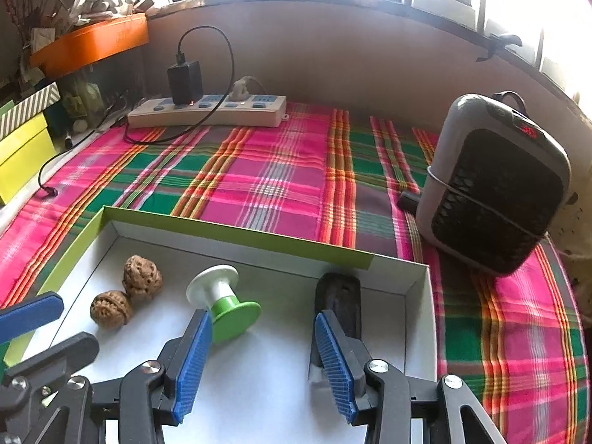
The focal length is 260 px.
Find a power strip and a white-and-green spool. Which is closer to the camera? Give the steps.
Power strip: pixel (205, 107), depth ≈ 33.5 cm
White-and-green spool: pixel (223, 301), depth ≈ 13.7 cm
Comparison: 13.7 < 33.5
Closer to the camera: white-and-green spool
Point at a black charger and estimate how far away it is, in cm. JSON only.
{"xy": [185, 83], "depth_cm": 32.3}
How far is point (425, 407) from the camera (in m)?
0.059
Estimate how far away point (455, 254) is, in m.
0.170
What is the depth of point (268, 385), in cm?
13.1
